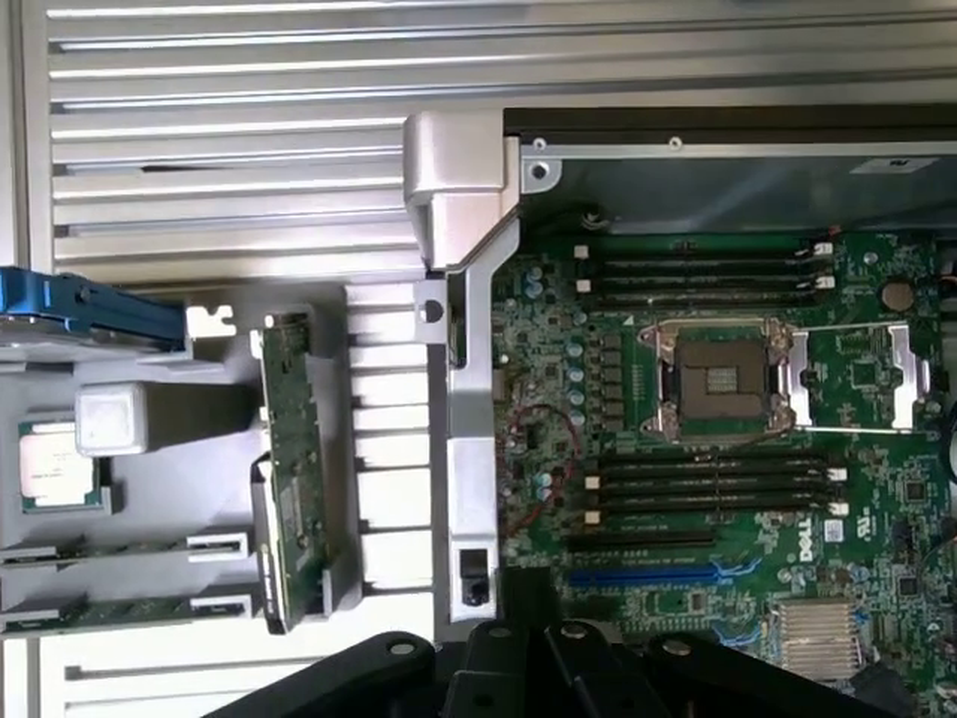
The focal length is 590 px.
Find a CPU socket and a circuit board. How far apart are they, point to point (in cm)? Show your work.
CPU socket: at (722, 367), depth: about 36.2 cm
Circuit board: at (719, 403), depth: about 36.1 cm
Gap across the image: about 2.2 cm
Depth gap = 36.2 - 36.1 = 0.1 cm
Distance = sqrt(gap across the image^2 + depth gap^2) = sqrt(2.2^2 + 0.1^2) = 2.2 cm
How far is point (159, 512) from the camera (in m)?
0.36
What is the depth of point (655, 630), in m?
0.36
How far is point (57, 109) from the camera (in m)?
0.38
